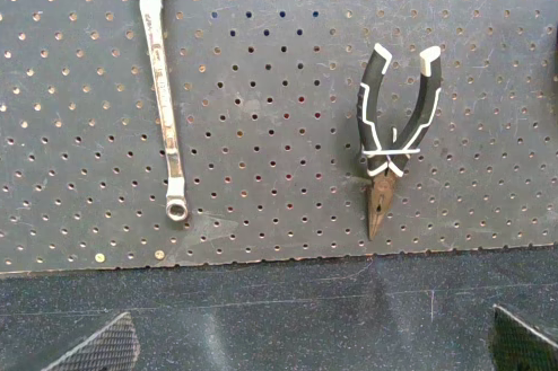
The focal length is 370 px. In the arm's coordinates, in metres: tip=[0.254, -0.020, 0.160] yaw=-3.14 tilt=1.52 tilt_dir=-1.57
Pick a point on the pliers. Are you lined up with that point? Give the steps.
Pliers: at (411, 132)
Where the gripper would land if it went straight down: below the image
Error right in the image ≈ 0.066 m
Error up in the image ≈ 0.200 m
Image right, in the arm's axes = (cos(yaw), sin(yaw)) = (cos(-3.14), sin(-3.14)) = (-1.000, -0.002)
Image up, in the arm's axes = (-sin(yaw), cos(yaw)) = (0.002, -1.000)
Move = error right × image right + error up × image up = 0.066 × (-1.000, -0.002) + 0.200 × (0.002, -1.000) = (-0.066, -0.200) m
Goal = tip + move = (0.254, -0.020) + (-0.066, -0.200) = (0.188, -0.220) m
Distance to move = √((-0.066)² + (-0.200)²) = 0.211 m
Lined up (within 0.02 m)? 0.211 ≥ 0.02, so no
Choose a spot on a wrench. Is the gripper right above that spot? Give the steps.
Wrench: at (159, 94)
Where the gripper would land if it went straight down: below the image
Error right in the image ≈ -0.126 m
Error up in the image ≈ 0.208 m
Image right, in the arm's axes = (cos(yaw), sin(yaw)) = (cos(-3.14), sin(-3.14)) = (-1.000, -0.002)
Image up, in the arm's axes = (-sin(yaw), cos(yaw)) = (0.002, -1.000)
Move = error right × image right + error up × image up = -0.126 × (-1.000, -0.002) + 0.208 × (0.002, -1.000) = (0.126, -0.208) m
Goal = tip + move = (0.254, -0.020) + (0.126, -0.208) = (0.380, -0.228) m
Distance to move = √(0.126² + (-0.208)²) = 0.243 m
Lined up (within 0.02 m)? 0.243 ≥ 0.02, so no
